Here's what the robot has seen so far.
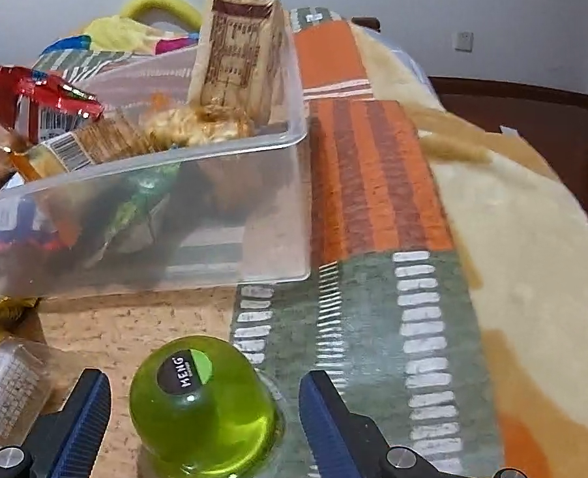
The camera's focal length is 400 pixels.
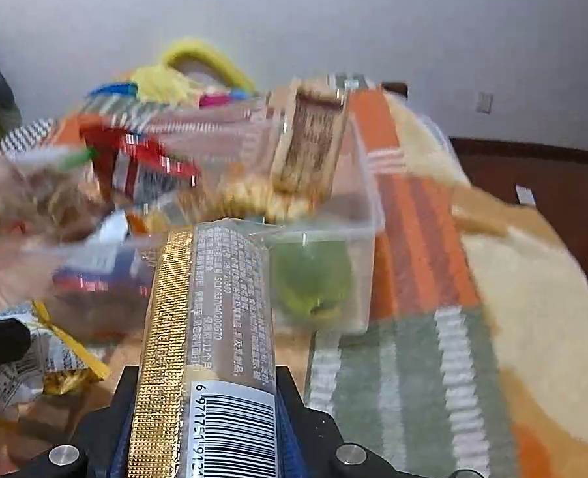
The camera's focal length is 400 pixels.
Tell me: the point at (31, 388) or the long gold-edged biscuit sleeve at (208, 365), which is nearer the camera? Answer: The long gold-edged biscuit sleeve at (208, 365).
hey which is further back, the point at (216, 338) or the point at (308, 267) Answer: The point at (308, 267).
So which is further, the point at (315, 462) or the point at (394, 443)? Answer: The point at (394, 443).
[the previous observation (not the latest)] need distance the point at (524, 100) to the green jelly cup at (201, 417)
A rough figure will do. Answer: 2049 mm.
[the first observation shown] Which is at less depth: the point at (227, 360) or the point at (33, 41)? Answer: The point at (227, 360).
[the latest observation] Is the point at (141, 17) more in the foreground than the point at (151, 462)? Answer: No.
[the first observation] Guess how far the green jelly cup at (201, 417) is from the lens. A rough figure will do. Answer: 101 mm.
